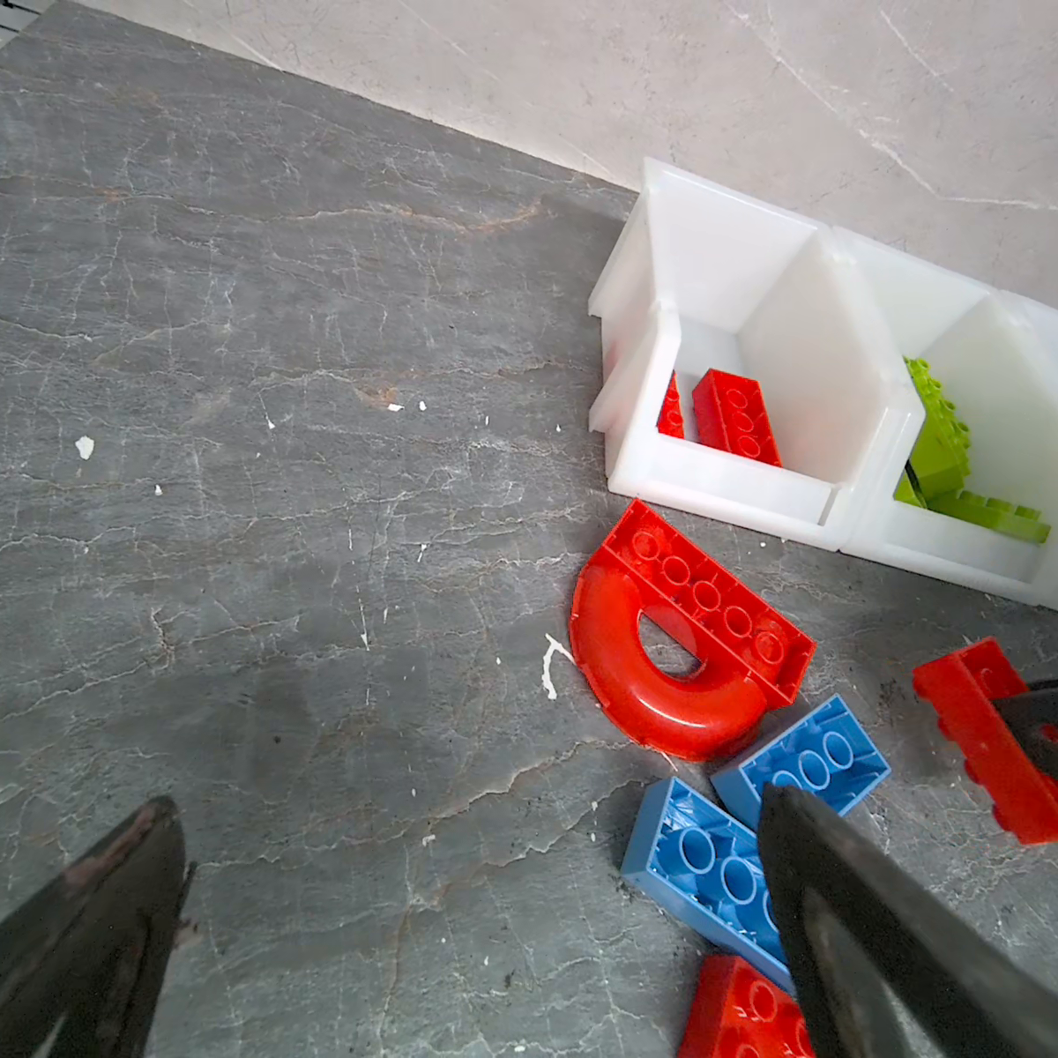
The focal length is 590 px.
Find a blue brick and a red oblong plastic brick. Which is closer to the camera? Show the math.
Blue brick: pixel (689, 861), depth ≈ 20.0 cm
Red oblong plastic brick: pixel (649, 575), depth ≈ 26.1 cm
Compare the depths: 20.0 < 26.1
Closer to the camera: blue brick
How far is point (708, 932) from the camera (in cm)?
19.4
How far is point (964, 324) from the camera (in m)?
0.371
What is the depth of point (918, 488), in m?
0.320
